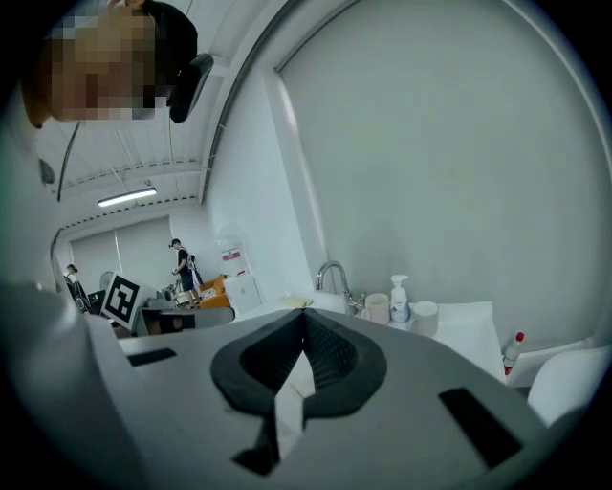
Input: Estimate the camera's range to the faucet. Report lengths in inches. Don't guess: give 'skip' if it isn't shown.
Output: 21.5 in.
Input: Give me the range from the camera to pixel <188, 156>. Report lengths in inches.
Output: 71.4 in.
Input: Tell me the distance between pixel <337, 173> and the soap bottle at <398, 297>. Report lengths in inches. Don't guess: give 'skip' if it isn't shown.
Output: 24.6 in.
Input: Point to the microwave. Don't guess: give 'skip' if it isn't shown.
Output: skip
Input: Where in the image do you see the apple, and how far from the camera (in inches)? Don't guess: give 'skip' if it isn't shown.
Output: skip
